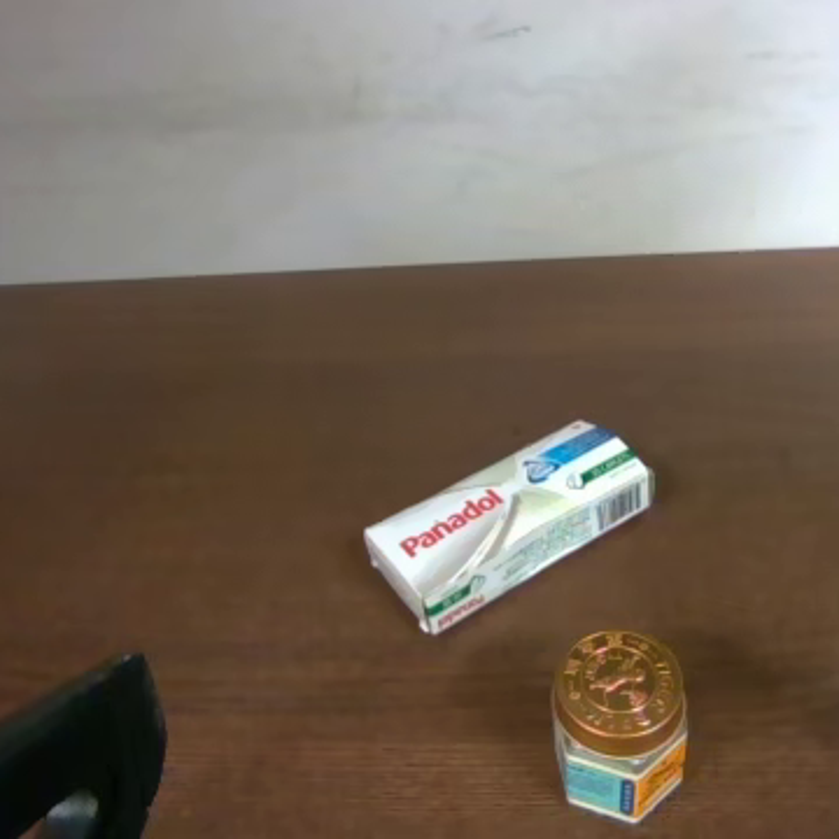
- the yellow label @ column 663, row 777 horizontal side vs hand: right
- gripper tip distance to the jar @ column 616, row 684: 14 cm
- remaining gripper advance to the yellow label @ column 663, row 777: 9 cm
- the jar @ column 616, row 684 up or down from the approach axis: down
